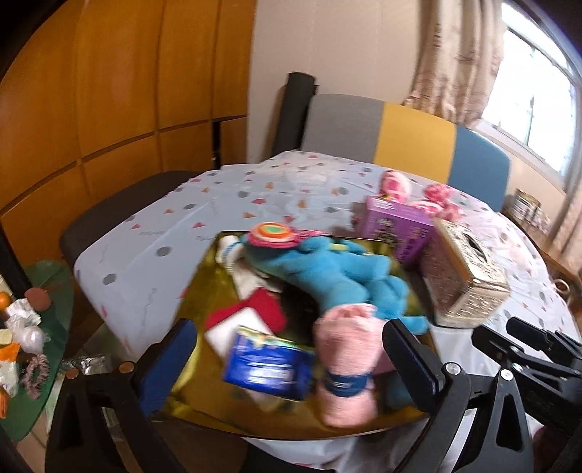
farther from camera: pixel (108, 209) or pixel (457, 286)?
pixel (108, 209)
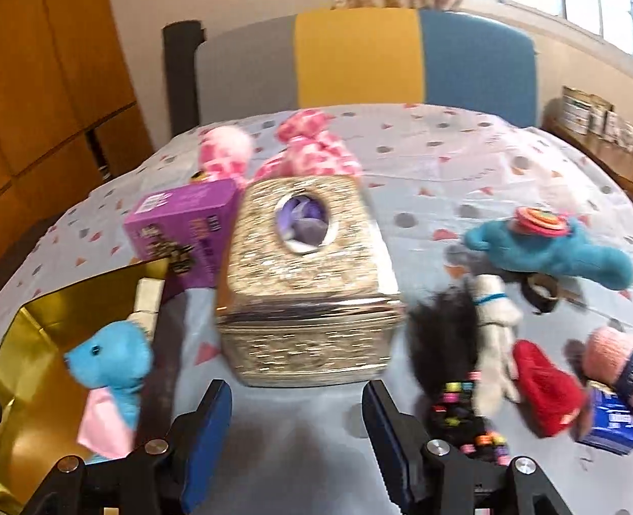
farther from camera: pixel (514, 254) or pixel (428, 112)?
pixel (428, 112)
